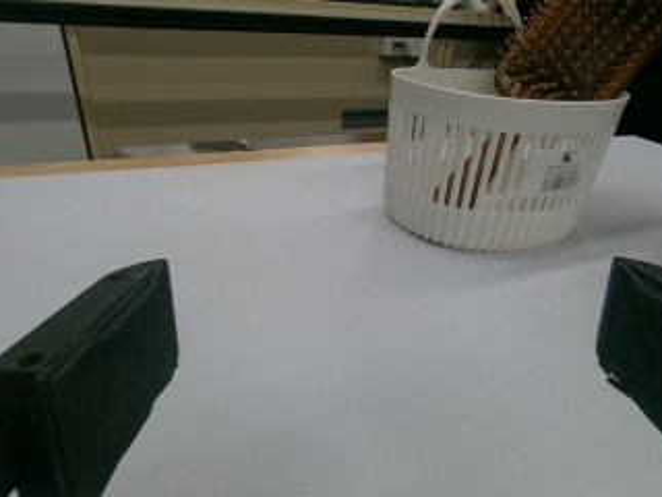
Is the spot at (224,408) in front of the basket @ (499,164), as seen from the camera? yes
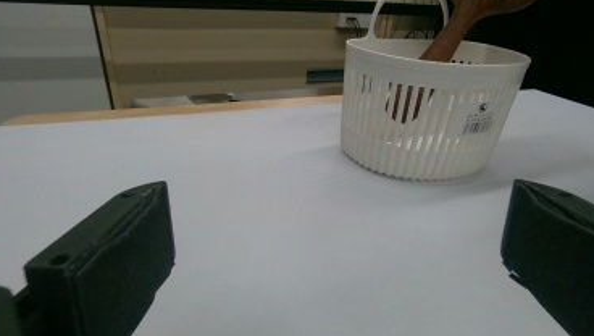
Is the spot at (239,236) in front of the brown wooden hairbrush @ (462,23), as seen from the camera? yes
